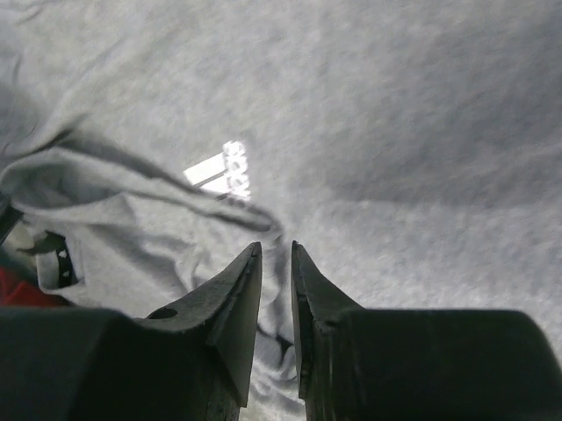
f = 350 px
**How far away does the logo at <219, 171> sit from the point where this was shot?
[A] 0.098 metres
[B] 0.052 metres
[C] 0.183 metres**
[C] 0.183 metres

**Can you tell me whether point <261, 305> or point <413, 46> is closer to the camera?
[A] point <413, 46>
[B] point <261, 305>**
[A] point <413, 46>

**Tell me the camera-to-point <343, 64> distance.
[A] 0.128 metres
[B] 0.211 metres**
[A] 0.128 metres

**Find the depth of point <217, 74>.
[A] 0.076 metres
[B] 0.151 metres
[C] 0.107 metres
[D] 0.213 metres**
[B] 0.151 metres

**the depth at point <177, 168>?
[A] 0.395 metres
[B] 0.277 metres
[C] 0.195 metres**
[C] 0.195 metres

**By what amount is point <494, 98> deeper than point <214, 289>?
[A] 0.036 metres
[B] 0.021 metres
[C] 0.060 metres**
[B] 0.021 metres

